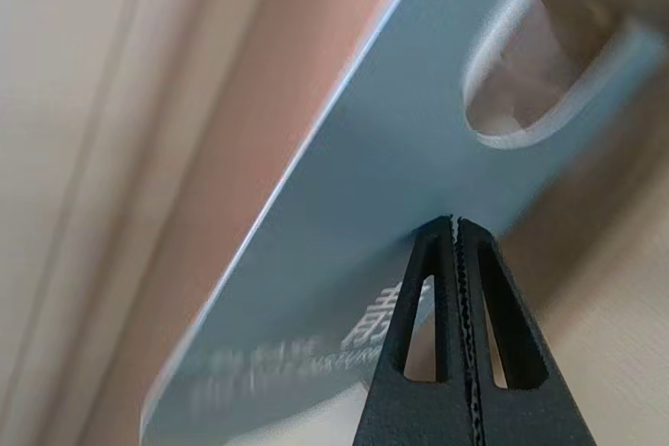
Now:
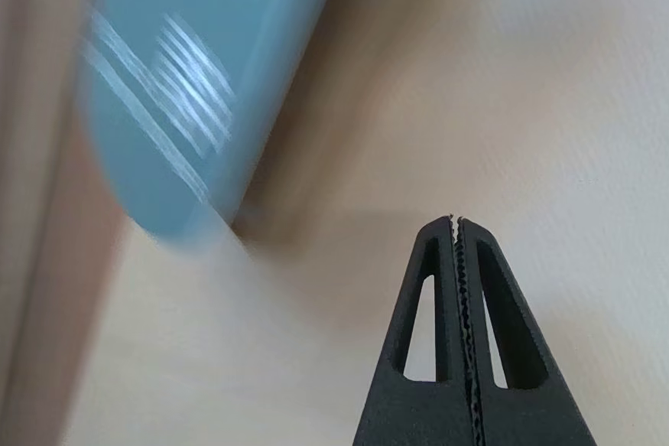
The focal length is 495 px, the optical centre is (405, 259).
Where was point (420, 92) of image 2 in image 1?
[630, 322]
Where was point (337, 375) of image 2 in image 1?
out of view
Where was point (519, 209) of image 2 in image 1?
out of view
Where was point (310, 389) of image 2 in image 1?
out of view
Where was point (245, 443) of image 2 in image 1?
out of view
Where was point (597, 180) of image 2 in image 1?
out of view
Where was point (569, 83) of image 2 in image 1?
out of view
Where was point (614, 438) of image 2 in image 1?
out of view
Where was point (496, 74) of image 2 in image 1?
out of view
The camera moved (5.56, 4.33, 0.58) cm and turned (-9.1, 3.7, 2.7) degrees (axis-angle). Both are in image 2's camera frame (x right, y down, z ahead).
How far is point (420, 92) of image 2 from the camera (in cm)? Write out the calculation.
Match in image 1: (630, 322)
Lens distortion: small
With the camera's turn undone = (630, 322) rotated by (9.1, -3.7, -2.7) degrees = (592, 233)
Disparity in x = 592 − 420 = 172 px
Pixels from centre = 592 − 405 = 187 px
Depth = (focal length × move right − pixels from centre × move ahead) / disparity = (495 × 5.56 − 187 × 0.58) / 172 = (2752.2 − 108.46) / 172 = 2643.74 / 172 = 15.4 cm
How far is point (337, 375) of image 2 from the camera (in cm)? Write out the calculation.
Match in image 1: out of view, so can't triangulate
Depth ≈ 18.7 cm
